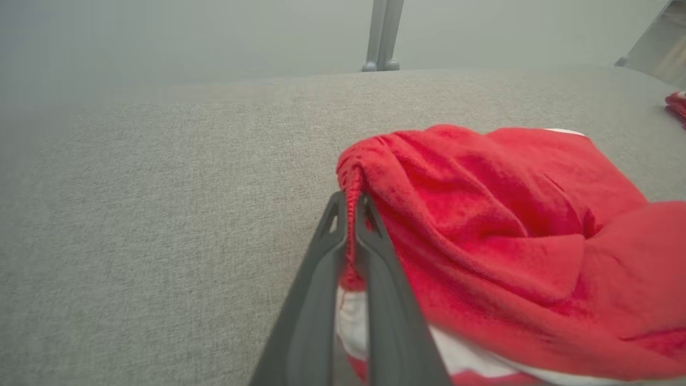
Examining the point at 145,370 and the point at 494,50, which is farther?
the point at 494,50

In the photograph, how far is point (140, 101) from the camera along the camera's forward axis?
0.879ft

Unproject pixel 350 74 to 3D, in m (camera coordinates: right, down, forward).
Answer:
(0.007, -0.142, 0.340)

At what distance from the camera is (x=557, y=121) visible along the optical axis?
0.277m

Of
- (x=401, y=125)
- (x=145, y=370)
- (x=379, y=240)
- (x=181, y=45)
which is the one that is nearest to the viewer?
(x=379, y=240)

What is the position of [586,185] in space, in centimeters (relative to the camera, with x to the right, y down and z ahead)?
(16.5, 0.2, 17.3)

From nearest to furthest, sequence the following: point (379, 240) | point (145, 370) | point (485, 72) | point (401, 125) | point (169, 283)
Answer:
1. point (379, 240)
2. point (145, 370)
3. point (169, 283)
4. point (401, 125)
5. point (485, 72)

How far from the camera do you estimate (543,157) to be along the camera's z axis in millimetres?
189

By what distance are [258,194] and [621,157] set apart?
0.341m

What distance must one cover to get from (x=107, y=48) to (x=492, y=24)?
2.845ft

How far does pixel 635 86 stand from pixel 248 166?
58.3cm

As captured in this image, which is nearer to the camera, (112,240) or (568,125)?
(112,240)

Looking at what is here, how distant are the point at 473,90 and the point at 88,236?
0.387 meters

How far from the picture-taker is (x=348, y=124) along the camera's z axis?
248 mm

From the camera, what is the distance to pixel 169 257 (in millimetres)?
154

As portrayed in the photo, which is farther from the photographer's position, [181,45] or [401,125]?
[181,45]

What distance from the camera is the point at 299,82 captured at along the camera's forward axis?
1.025 ft

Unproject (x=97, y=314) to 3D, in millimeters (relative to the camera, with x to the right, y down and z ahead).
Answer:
(-133, 71, 132)

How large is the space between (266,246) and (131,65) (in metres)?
0.571

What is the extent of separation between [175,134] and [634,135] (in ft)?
1.568

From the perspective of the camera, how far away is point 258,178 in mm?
198

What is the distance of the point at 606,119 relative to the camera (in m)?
0.294

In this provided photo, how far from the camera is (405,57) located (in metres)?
0.667
